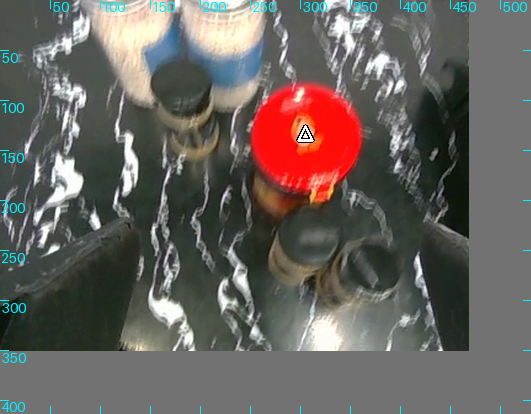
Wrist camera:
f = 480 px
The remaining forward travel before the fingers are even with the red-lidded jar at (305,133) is 120 millimetres.
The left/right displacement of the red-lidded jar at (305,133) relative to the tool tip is 11 millimetres right.
